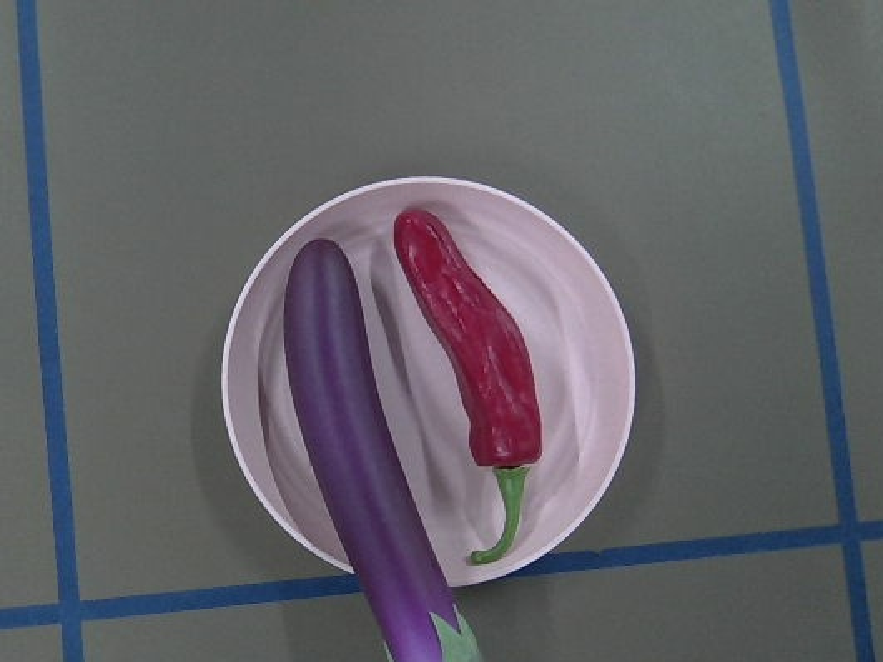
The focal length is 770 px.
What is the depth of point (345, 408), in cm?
35.4
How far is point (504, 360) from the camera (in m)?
0.36
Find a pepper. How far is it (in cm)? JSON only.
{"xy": [481, 340], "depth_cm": 36.3}
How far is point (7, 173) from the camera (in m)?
0.40
